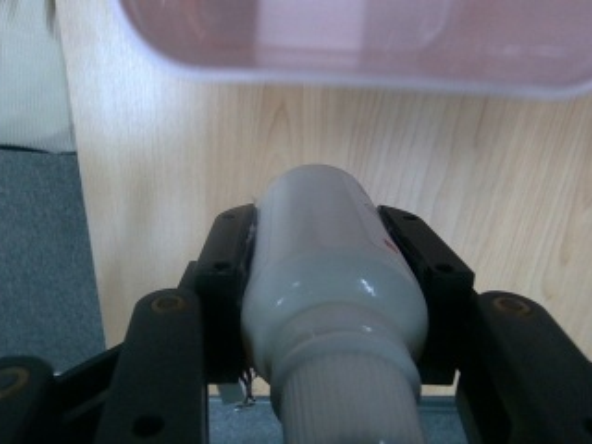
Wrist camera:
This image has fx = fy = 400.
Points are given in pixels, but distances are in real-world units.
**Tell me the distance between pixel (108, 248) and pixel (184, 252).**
2.1 in

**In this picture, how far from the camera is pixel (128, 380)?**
2.1 in

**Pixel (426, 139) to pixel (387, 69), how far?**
2.1 in

